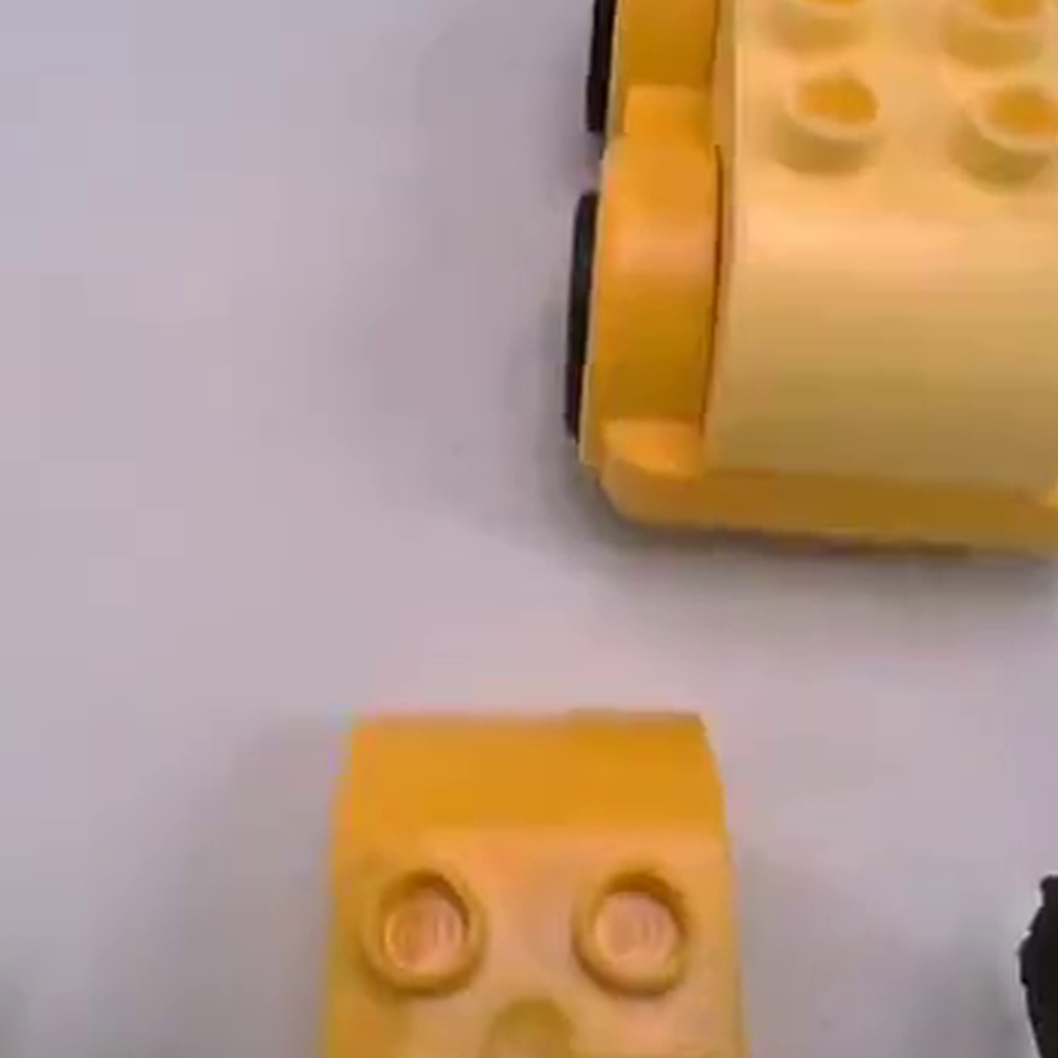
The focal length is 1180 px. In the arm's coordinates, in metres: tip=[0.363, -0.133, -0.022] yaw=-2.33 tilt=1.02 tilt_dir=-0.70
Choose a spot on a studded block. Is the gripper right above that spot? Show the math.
Studded block: at (535, 996)
Going straight down, the gripper lands at: (505, 947)
Gap right in the picture ≈ 0.003 m
Gap up in the picture ≈ -0.006 m
Picture right, in the arm's axes = (cos(yaw), sin(yaw)) = (cos(-2.33), sin(-2.33)) = (-0.688, -0.725)
Picture up, in the arm's axes = (-sin(yaw), cos(yaw)) = (0.725, -0.688)
Move = gap right × picture right + gap up × picture up = 0.003 × (-0.688, -0.725) + (-0.006) × (0.725, -0.688) = (-0.006, 0.002) m
New position = tip + move = (0.363, -0.133) + (-0.006, 0.002) = (0.357, -0.131) m
Length of the move = √((-0.006)² + 0.002²) = 0.006 m
Lined up (within 0.02 m)? 0.006 < 0.02, so yes
